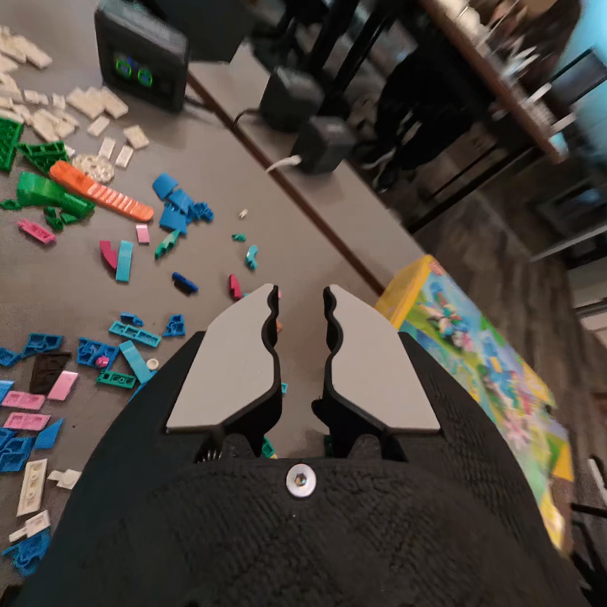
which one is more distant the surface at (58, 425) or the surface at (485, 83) surface at (485, 83)
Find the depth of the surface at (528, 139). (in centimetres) 107.6
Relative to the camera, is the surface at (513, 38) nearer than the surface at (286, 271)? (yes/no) No
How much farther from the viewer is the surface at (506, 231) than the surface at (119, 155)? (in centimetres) 290.7
